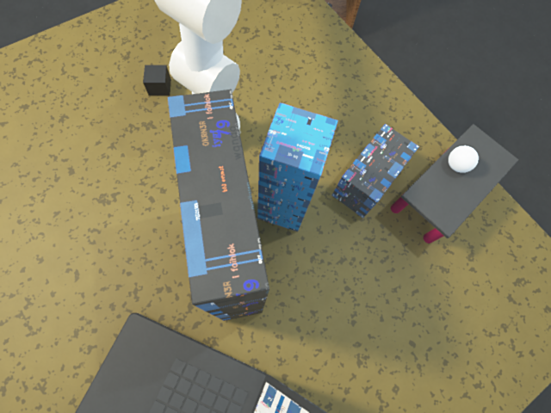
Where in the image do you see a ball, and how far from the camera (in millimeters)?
(463, 159), 518 millimeters

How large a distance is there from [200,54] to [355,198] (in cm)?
30.7

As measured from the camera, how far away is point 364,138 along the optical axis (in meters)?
0.653

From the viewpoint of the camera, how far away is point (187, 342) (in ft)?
1.657

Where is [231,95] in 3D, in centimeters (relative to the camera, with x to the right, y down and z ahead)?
(-4.1, -10.2, 32.5)

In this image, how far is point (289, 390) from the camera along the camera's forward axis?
0.433 meters

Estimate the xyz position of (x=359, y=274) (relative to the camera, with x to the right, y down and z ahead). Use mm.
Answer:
(134, 109, 565)

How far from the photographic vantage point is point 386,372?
1.696ft

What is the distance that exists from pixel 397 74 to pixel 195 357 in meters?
1.575

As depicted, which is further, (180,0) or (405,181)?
(405,181)

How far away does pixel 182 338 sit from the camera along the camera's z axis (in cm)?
50.7

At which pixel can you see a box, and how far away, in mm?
(374, 170), 545 mm

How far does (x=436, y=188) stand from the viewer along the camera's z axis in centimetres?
53.9

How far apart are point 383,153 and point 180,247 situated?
1.162 ft

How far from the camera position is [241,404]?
48.2cm

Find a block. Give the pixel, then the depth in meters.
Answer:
(157, 80), 0.626 meters

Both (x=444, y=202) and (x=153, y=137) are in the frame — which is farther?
(x=153, y=137)

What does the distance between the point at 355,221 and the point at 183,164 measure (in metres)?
0.370

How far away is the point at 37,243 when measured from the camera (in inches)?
21.81

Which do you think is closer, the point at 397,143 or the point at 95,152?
the point at 397,143
